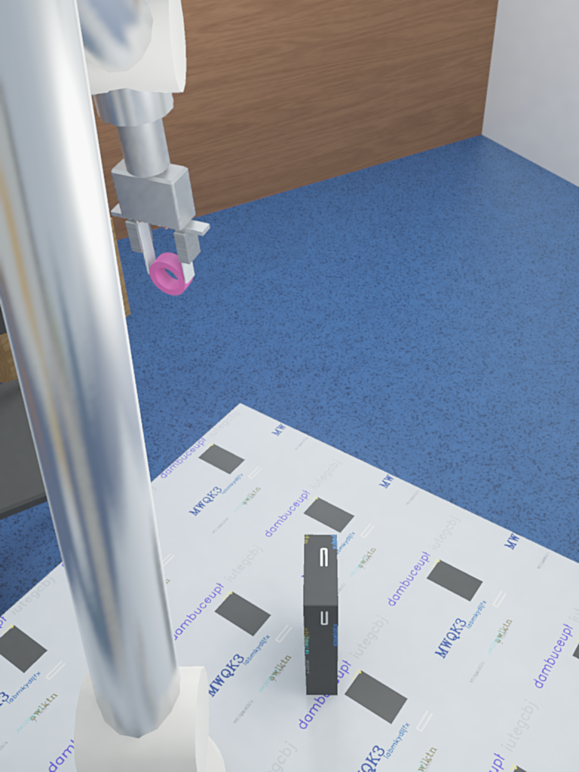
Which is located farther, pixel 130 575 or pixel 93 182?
pixel 130 575

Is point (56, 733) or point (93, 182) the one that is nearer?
point (93, 182)

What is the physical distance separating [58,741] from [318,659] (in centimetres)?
31.0

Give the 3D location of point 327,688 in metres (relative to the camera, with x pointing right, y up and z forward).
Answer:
(0.044, -0.350, 0.943)

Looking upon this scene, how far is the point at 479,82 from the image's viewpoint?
3921 millimetres

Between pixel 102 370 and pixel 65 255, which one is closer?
pixel 65 255

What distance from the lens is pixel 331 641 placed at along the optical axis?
2.882ft

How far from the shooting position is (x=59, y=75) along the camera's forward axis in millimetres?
443

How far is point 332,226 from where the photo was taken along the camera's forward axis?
11.365 ft

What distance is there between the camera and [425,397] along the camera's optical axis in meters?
2.616

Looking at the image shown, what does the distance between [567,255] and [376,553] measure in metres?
2.458

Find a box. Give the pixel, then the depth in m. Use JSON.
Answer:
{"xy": [320, 614], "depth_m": 0.846}

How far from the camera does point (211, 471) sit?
4.044 feet

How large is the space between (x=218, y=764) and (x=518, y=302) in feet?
7.967

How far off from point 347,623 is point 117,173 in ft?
1.986

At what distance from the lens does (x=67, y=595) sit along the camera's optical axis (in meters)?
1.070

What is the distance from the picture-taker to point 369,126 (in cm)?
374.4

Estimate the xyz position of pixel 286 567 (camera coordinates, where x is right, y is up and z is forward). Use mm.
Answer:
(-5, -243, 1094)
